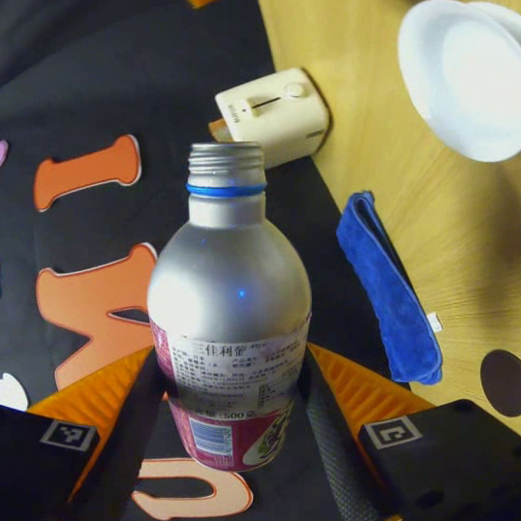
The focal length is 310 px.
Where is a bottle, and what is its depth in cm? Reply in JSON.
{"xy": [229, 280], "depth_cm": 9.2}
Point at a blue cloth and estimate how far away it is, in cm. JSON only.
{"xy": [414, 357], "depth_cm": 34.9}
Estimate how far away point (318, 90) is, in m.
0.450
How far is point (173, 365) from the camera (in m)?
0.101
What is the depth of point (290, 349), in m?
0.099
